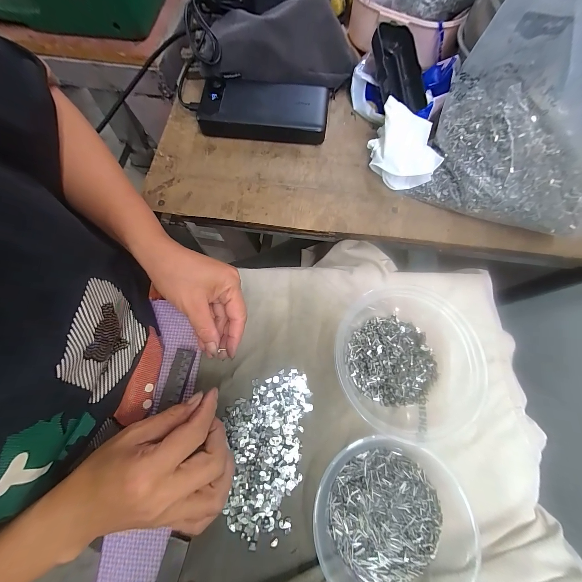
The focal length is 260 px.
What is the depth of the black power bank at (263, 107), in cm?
32.4
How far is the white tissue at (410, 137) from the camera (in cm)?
29.3
